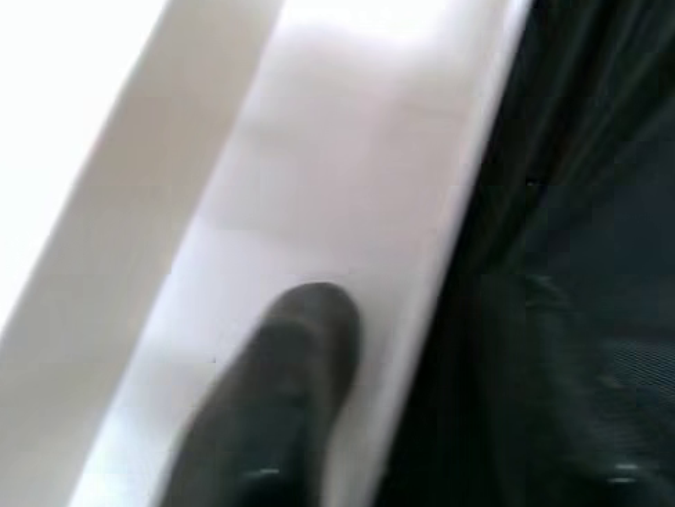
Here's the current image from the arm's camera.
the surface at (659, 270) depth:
3.7 inches
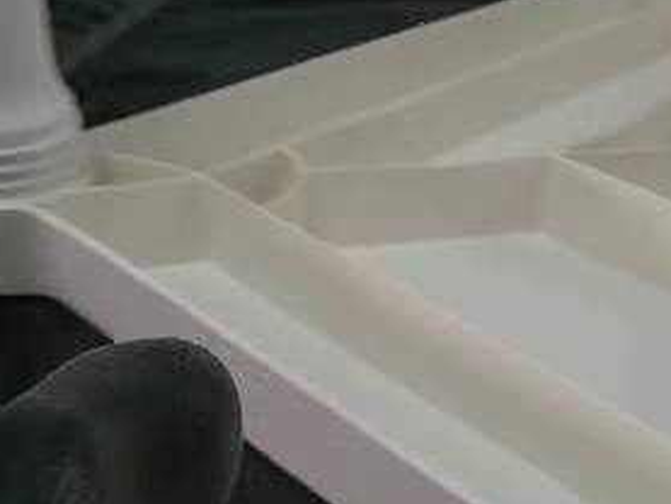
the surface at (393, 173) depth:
12.8 inches
